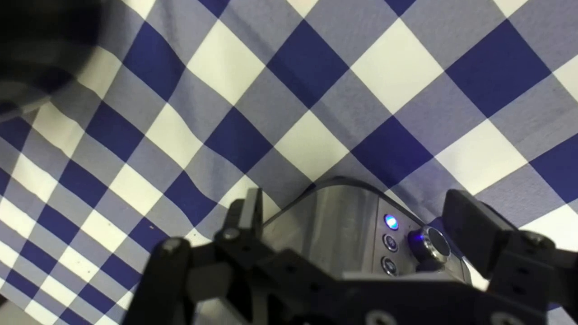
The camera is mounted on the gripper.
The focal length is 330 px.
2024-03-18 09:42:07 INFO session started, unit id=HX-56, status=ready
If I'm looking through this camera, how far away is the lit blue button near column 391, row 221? roughly 22.8 cm
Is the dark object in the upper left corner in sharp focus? No, the dark object in the upper left corner looks blurry.
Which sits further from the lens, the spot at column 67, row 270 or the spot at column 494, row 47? the spot at column 67, row 270
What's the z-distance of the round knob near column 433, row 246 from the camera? roughly 21.4 cm
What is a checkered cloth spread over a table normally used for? It is normally used to cover and protect the table and to decorate it.
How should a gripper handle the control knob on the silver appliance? It should grip the knob lightly around its rim and turn it slowly, without pressing the nearby buttons.
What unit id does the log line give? The log line gives the unit id as HX-56.
